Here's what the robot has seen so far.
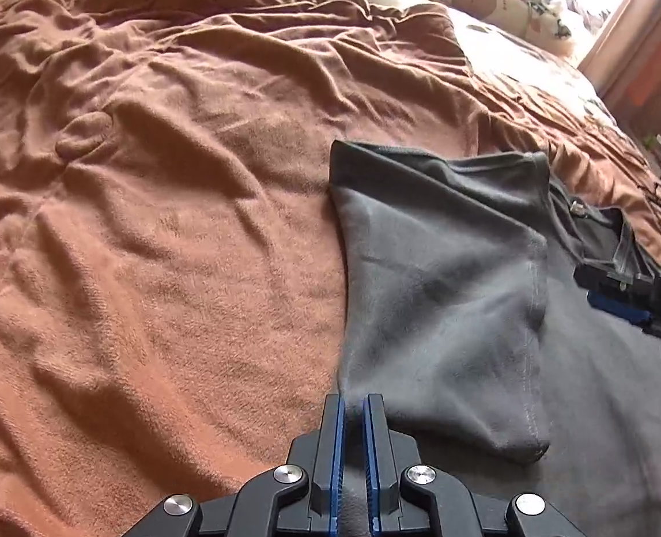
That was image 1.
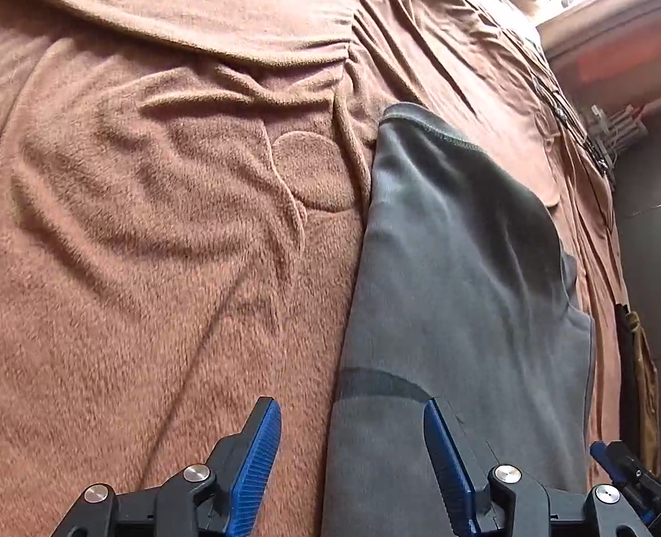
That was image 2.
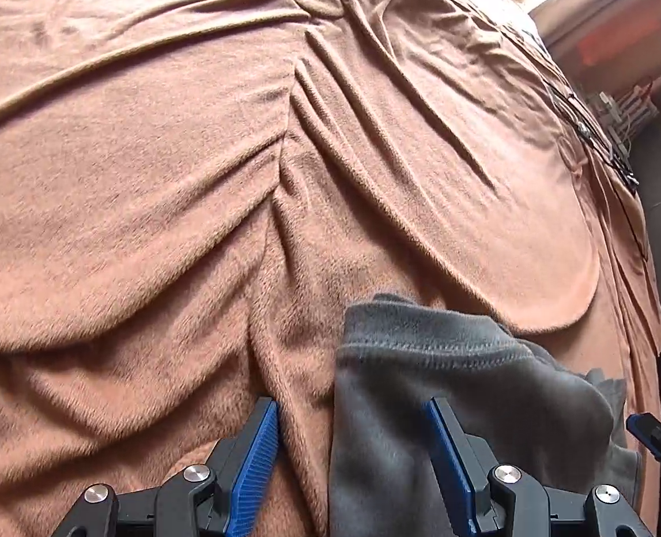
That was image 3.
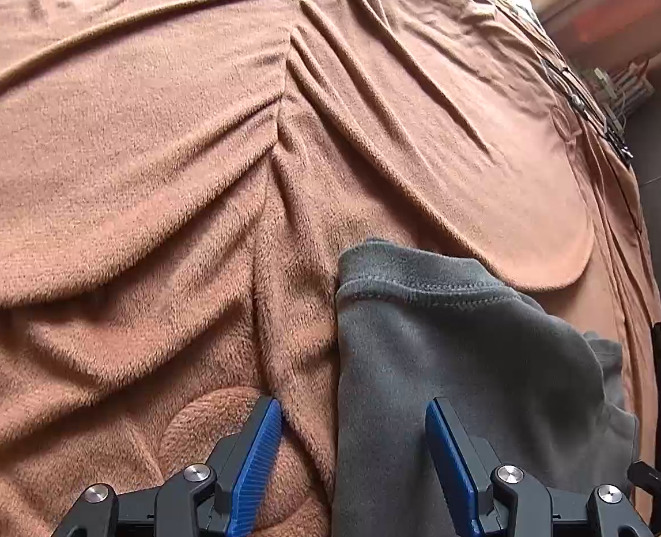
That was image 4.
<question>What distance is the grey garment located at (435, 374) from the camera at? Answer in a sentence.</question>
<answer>Measured from the camera, the grey garment located at (435, 374) is 12.7 centimeters away.</answer>
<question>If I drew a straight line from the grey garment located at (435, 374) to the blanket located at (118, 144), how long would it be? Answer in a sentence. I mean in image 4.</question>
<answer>The actual distance between the grey garment located at (435, 374) and the blanket located at (118, 144) is close to 15.8 centimeters.</answer>
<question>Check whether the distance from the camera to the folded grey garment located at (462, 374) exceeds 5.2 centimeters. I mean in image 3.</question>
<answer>yes</answer>
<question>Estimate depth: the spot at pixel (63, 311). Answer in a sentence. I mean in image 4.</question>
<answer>Seen from the camera, the spot at pixel (63, 311) lies at a depth of 9.0 centimeters.</answer>
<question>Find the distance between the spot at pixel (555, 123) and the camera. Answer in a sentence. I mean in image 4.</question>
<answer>The spot at pixel (555, 123) is at a depth of 39.6 centimeters.</answer>
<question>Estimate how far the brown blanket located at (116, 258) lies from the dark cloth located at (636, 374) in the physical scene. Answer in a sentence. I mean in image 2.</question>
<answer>A straight line from the dark cloth located at (636, 374) to the brown blanket located at (116, 258) would be 70.8 centimeters long.</answer>
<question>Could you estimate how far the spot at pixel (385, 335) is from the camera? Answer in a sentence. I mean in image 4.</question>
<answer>The camera sees the spot at pixel (385, 335) at a depth of 12.7 centimeters.</answer>
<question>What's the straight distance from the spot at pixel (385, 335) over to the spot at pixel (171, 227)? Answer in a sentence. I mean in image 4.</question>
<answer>A string stretched from the spot at pixel (385, 335) to the spot at pixel (171, 227) would measure 8.6 centimeters.</answer>
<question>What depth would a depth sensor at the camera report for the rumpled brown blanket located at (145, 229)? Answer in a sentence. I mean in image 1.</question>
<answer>The camera sees the rumpled brown blanket located at (145, 229) at a depth of 20.3 centimeters.</answer>
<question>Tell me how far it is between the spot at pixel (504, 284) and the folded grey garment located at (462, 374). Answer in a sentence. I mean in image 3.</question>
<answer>The distance of the spot at pixel (504, 284) from the folded grey garment located at (462, 374) is about 11.7 centimeters.</answer>
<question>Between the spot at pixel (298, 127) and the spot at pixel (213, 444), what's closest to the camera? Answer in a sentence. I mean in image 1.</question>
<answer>Comparing how far the spot at pixel (298, 127) and the spot at pixel (213, 444) are from the camera, the nearer is the spot at pixel (213, 444).</answer>
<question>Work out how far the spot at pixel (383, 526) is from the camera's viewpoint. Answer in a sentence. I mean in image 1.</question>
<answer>Measured from the camera, the spot at pixel (383, 526) is 5.9 centimeters away.</answer>
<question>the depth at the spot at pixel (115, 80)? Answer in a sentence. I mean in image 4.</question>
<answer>The distance between the lens and the spot at pixel (115, 80) is 12.8 centimeters.</answer>
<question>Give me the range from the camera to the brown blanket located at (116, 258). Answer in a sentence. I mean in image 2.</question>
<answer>The distance from the camera to the brown blanket located at (116, 258) is 11.8 centimeters.</answer>
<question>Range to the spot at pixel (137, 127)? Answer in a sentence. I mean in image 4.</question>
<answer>From where the picture was taken, the spot at pixel (137, 127) is about 12.8 centimeters away.</answer>
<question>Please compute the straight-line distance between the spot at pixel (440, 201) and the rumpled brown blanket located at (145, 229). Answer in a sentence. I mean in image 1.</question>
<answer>Going straight from the spot at pixel (440, 201) to the rumpled brown blanket located at (145, 229) covers 21.5 centimeters.</answer>
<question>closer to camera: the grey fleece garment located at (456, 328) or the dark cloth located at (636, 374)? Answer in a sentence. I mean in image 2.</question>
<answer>Of the two, the grey fleece garment located at (456, 328) and the dark cloth located at (636, 374), the one nearest the camera is the grey fleece garment.</answer>
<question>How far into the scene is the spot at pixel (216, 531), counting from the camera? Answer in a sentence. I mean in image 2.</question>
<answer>The scene depth at the spot at pixel (216, 531) is 5.6 centimeters.</answer>
